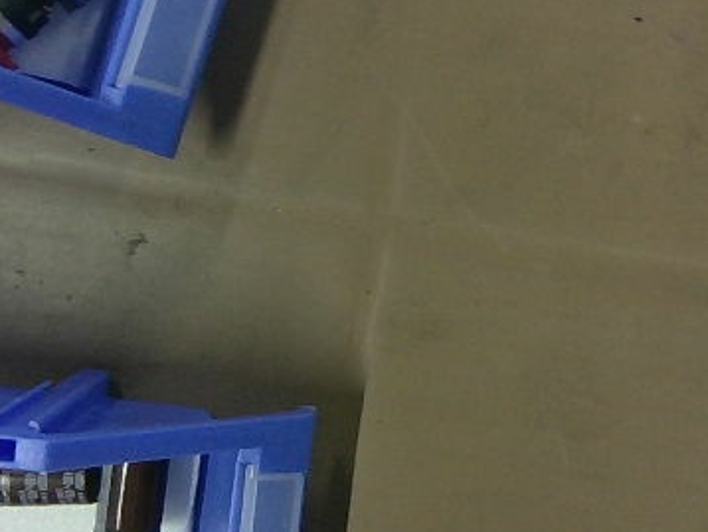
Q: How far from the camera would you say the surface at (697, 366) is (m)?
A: 0.465 metres, roughly.
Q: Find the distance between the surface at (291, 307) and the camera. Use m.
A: 0.456 metres.
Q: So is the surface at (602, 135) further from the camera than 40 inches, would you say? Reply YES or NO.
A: NO
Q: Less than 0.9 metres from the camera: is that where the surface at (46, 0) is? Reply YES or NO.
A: YES
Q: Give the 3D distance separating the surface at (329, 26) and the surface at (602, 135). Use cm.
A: Roughly 14.6 centimetres in a straight line.
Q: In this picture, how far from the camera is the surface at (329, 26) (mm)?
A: Maybe 449 millimetres.
